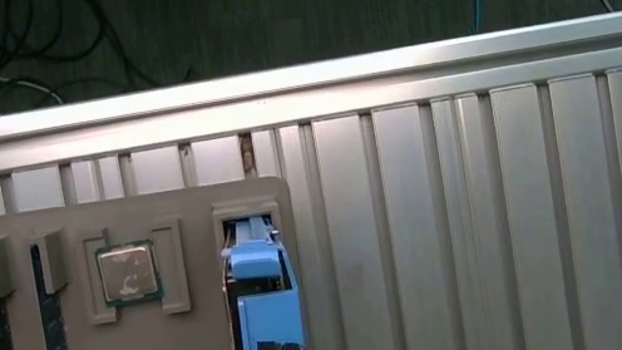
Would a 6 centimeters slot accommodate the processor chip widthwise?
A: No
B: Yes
B
